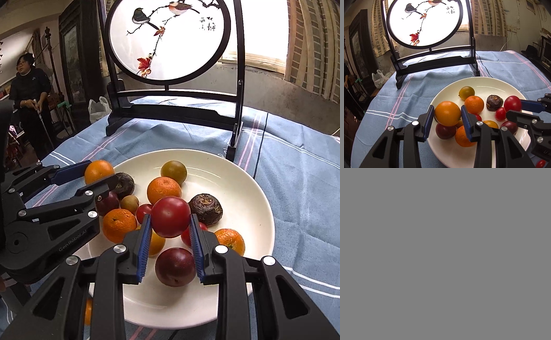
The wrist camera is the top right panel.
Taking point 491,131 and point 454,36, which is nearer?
point 491,131

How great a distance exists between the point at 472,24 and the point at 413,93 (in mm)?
328

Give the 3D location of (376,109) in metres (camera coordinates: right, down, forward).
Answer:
(-0.273, 0.094, 0.225)

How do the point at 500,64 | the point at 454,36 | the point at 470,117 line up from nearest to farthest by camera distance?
1. the point at 470,117
2. the point at 500,64
3. the point at 454,36

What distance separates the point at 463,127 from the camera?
0.133 metres

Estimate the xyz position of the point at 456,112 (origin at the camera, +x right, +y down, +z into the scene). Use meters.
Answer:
(0.013, 0.038, 0.106)

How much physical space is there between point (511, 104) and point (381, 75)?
1.193m

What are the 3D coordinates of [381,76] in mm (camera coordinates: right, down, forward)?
(-846, -100, 835)

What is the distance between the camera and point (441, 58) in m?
0.337

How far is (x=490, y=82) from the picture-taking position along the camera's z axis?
0.764 feet

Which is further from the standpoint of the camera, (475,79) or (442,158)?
(475,79)

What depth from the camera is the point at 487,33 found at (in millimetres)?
656

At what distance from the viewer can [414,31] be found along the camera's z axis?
0.254 metres

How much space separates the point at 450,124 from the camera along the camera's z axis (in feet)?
0.338

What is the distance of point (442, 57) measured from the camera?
491 millimetres

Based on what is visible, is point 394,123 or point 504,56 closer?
point 394,123

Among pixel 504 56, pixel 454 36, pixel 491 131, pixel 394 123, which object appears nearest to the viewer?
pixel 491 131

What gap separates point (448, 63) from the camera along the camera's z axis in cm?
34.4

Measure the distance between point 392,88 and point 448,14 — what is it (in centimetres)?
38.6

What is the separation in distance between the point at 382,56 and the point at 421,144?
1.429 m

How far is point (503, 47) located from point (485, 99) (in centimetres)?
99.4

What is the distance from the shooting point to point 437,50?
312 millimetres

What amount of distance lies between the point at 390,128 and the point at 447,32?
1.076 feet
